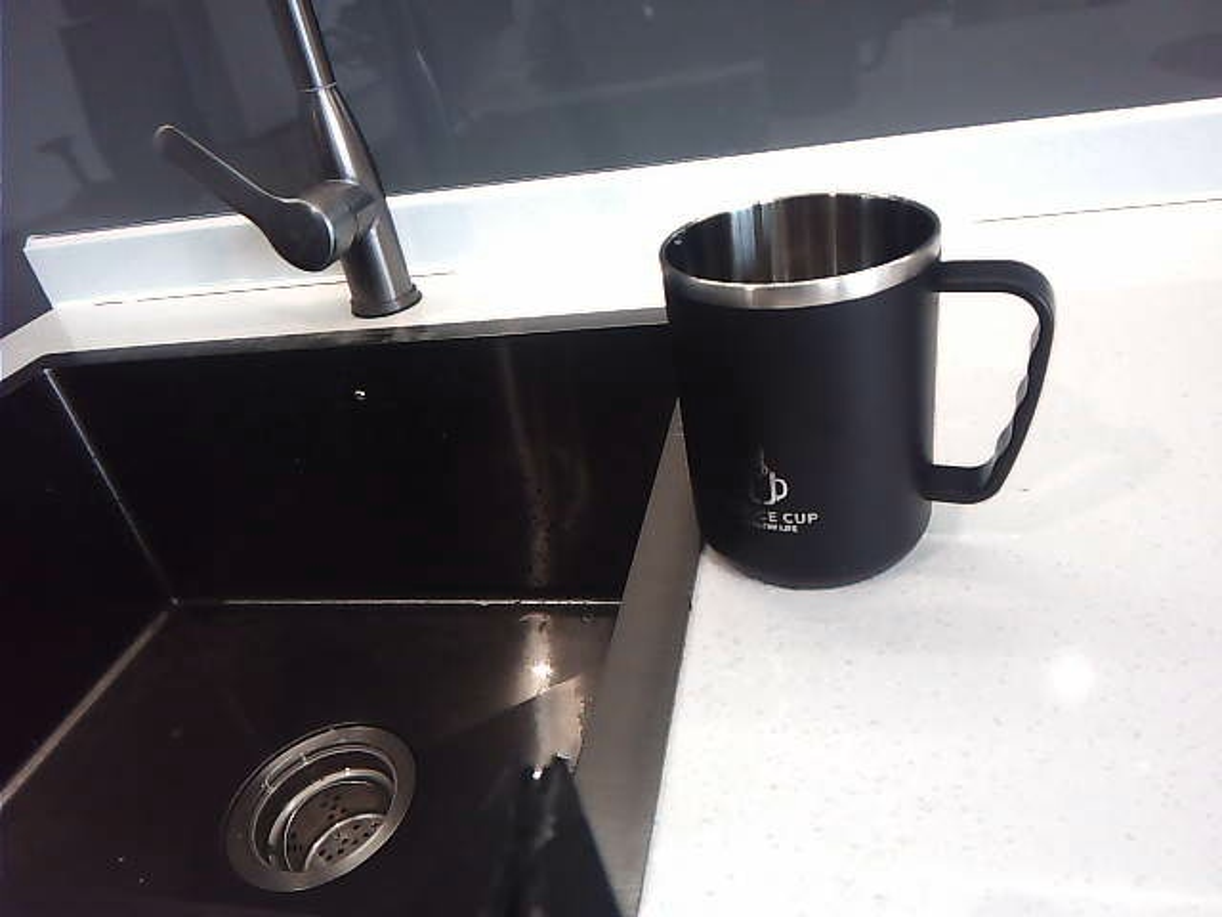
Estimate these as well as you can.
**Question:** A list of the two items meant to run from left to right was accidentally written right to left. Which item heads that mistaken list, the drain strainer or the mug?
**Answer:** the mug

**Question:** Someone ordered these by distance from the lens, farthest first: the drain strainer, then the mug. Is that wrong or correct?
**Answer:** correct

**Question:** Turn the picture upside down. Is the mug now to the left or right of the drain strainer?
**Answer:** left

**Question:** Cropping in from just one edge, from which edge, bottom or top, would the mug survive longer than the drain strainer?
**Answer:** bottom

